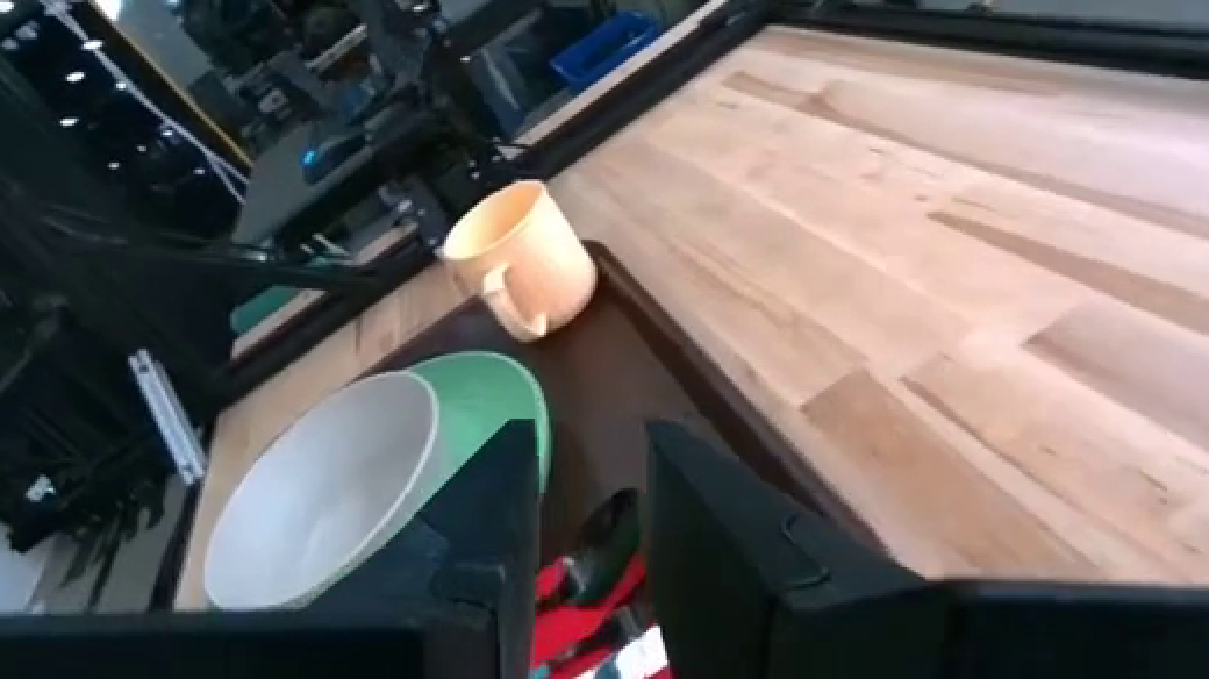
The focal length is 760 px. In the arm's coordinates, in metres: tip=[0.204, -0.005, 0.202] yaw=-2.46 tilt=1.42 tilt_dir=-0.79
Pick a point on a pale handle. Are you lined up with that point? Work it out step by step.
Pale handle: pixel (521, 326)
Where the gripper would land if it went straight down: below the picture
Error right in the picture ≈ -0.113 m
Error up in the picture ≈ 0.350 m
Picture right, in the arm's axes = (cos(yaw), sin(yaw)) = (cos(-2.46), sin(-2.46)) = (-0.777, -0.630)
Picture up, in the arm's axes = (-sin(yaw), cos(yaw)) = (0.630, -0.777)
Move = error right × picture right + error up × picture up = -0.113 × (-0.777, -0.630) + 0.350 × (0.630, -0.777) = (0.308, -0.201) m
New position = tip + move = (0.204, -0.005) + (0.308, -0.201) = (0.512, -0.206) m
Distance to move = √(0.308² + (-0.201)²) = 0.368 m
Lined up (within 0.02 m)? 0.368 ≥ 0.02, so no
